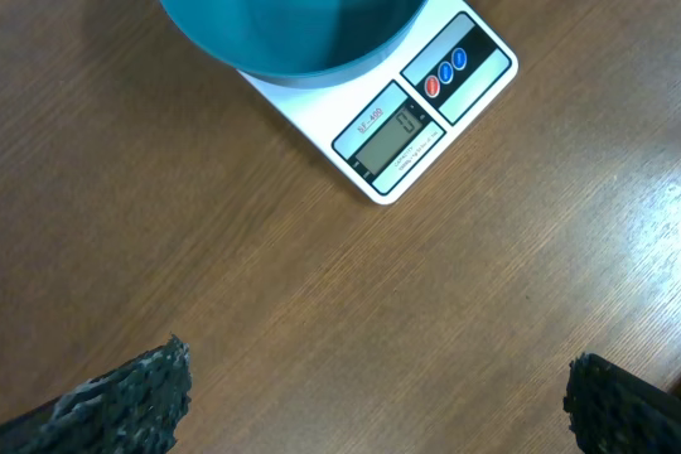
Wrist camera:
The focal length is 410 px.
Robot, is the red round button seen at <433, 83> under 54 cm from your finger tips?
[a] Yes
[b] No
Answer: a
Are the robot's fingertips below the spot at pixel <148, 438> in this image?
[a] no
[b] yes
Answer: a
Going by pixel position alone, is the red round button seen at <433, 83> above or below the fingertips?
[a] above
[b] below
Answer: a
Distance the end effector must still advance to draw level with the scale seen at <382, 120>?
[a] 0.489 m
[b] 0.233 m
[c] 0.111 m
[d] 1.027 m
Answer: b
